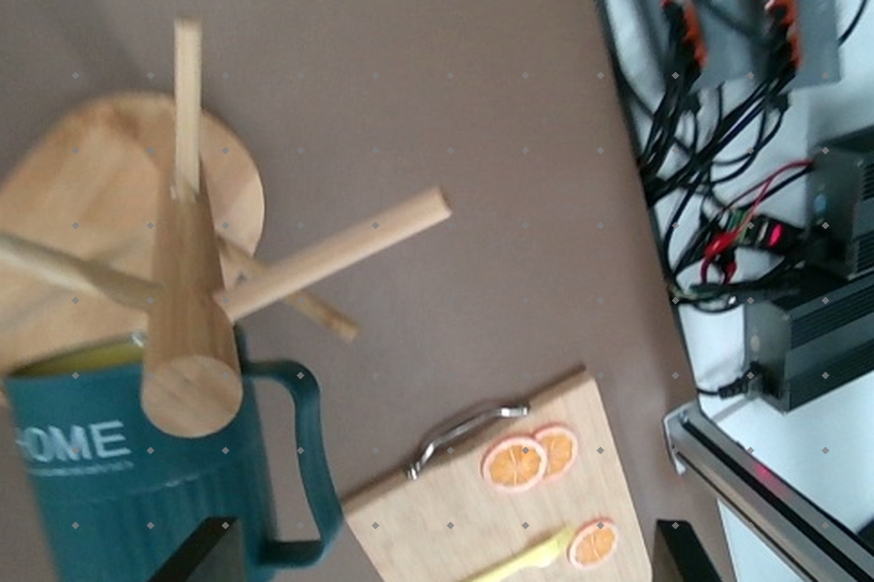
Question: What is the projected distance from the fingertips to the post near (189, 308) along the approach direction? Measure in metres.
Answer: 0.032 m

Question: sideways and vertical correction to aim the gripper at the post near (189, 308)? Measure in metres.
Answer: 0.073 m left, then 0.057 m up

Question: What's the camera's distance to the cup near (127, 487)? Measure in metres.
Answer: 0.209 m

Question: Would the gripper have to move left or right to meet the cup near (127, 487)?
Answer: left

